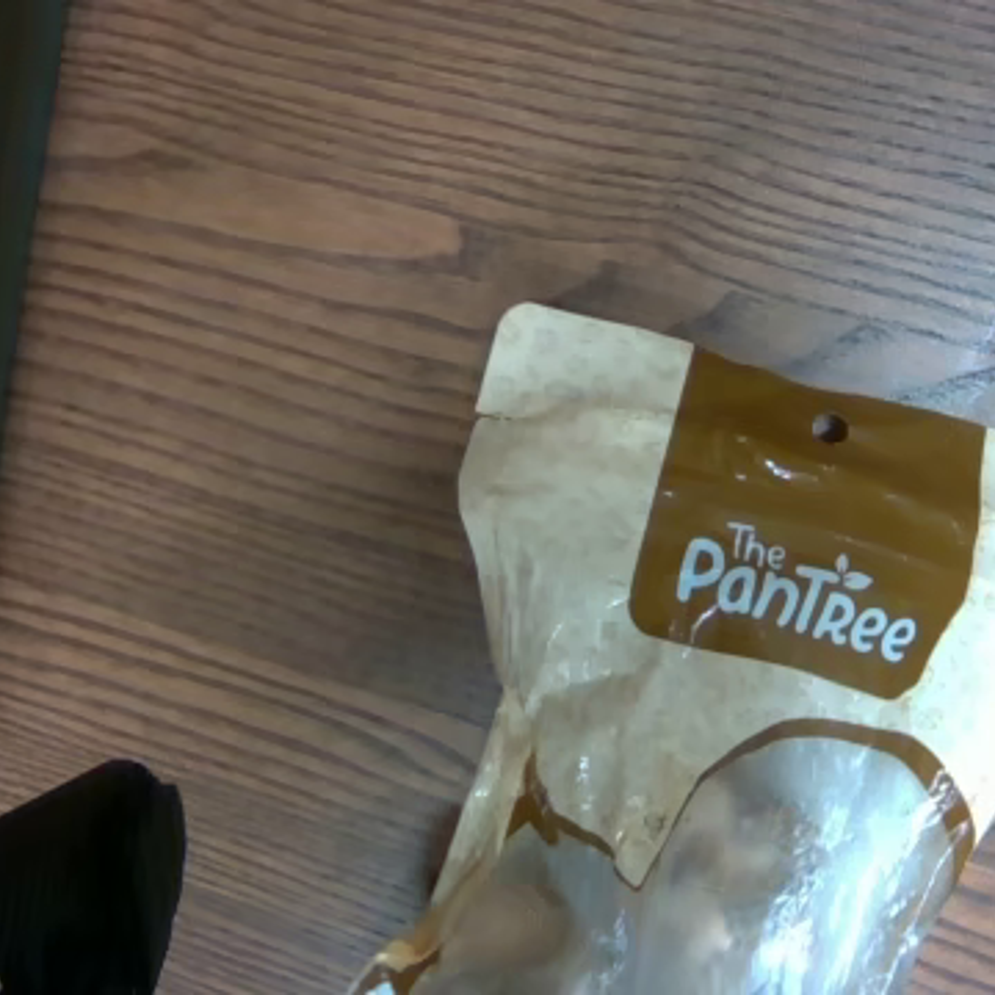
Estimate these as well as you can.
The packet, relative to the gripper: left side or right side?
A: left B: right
B

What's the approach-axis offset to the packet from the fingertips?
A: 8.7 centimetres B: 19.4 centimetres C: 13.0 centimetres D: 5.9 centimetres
A

